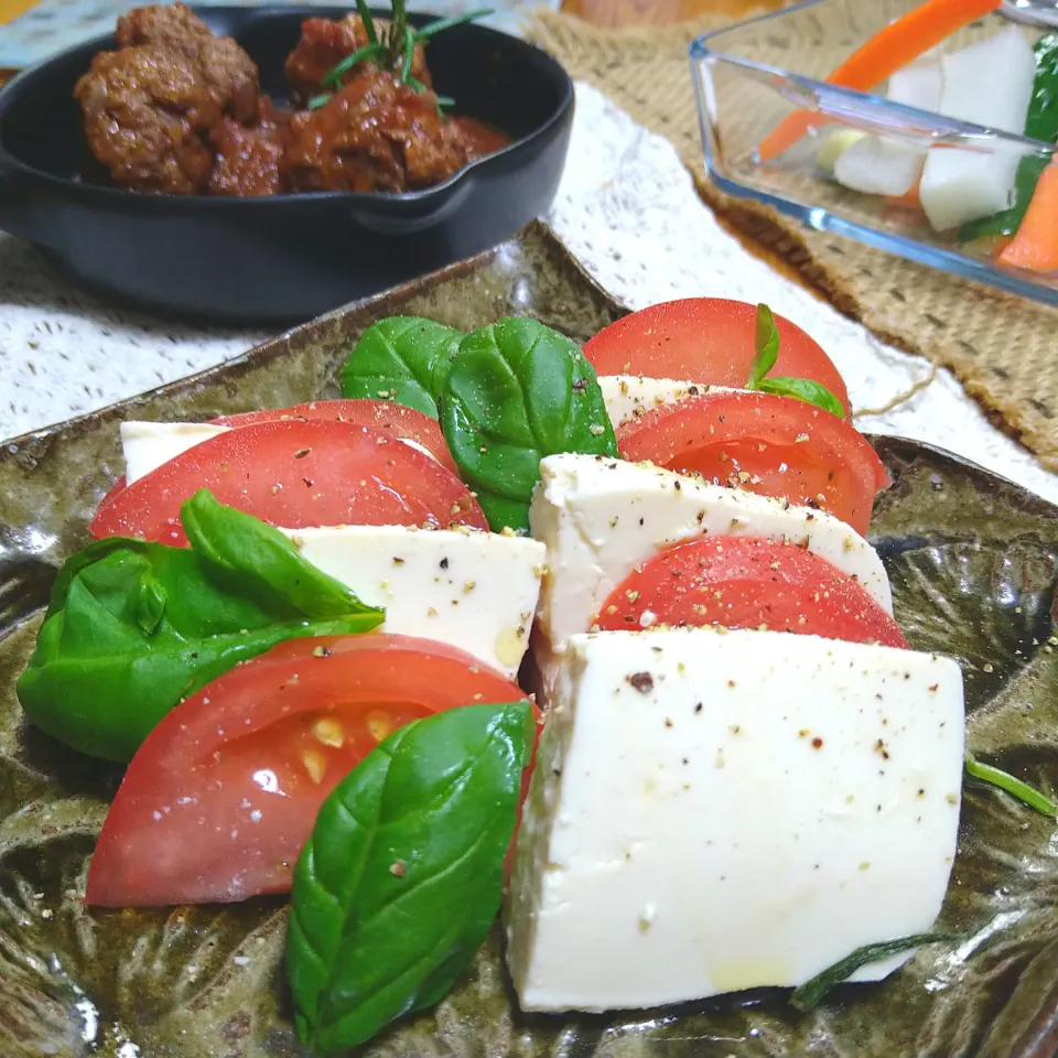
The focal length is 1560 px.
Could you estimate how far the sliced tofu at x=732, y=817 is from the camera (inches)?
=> 7.9
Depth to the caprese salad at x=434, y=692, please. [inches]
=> 8.2
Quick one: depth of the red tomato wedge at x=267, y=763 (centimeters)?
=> 21.1
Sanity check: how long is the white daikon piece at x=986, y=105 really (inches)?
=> 2.1
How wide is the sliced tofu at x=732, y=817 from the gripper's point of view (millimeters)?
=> 64
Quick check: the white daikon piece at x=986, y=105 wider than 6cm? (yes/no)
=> no
